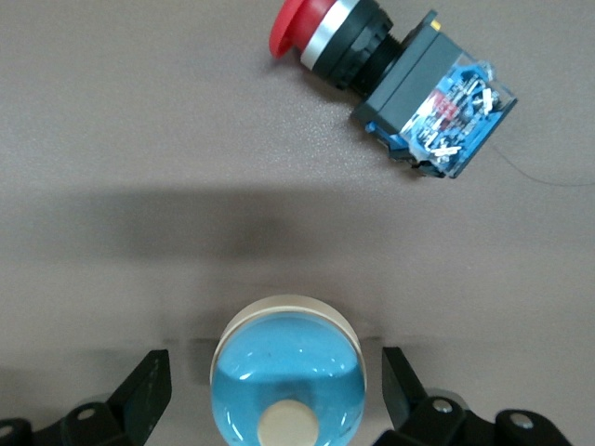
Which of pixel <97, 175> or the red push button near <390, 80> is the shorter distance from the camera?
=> It looks like the red push button near <390, 80> is nearer.
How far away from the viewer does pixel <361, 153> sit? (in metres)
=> Around 0.144 metres.
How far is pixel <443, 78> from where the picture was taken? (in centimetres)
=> Depth: 11.3 centimetres.
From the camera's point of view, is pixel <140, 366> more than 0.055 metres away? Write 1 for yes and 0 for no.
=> 1
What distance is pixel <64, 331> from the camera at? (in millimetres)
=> Approximately 154 millimetres.
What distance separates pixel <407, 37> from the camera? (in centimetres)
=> About 12.3 centimetres.
